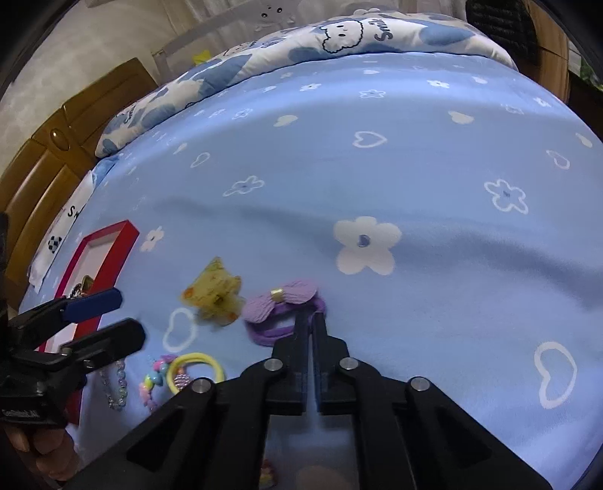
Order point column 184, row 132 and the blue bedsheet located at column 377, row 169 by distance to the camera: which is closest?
The blue bedsheet located at column 377, row 169

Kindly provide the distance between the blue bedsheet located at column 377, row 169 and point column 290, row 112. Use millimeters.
About 216 millimeters

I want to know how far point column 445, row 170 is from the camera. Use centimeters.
About 16.5 centimeters

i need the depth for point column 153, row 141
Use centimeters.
About 56.7 centimeters

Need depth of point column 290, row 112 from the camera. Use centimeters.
About 31.3 centimeters

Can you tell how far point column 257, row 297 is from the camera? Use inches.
About 5.4 inches

